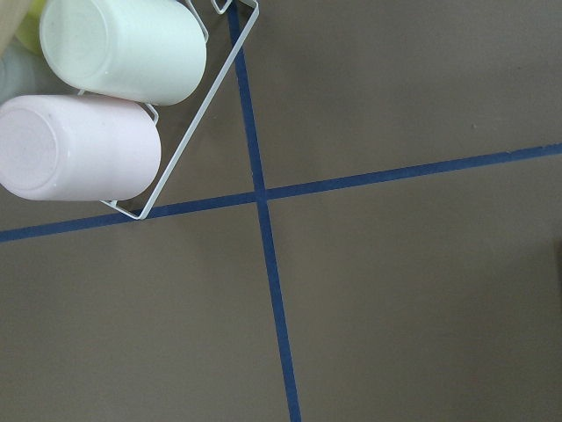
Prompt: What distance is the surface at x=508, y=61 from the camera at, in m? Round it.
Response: ~0.38 meters.

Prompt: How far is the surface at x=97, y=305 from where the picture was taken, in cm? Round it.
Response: ~38 centimeters.

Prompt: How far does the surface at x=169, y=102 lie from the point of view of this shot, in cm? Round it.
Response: ~30 centimeters.

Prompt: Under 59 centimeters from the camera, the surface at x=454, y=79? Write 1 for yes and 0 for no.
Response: 1

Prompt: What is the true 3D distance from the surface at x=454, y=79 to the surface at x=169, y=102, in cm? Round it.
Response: ~26 centimeters.

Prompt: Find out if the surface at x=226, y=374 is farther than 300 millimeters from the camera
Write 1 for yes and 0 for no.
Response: 1

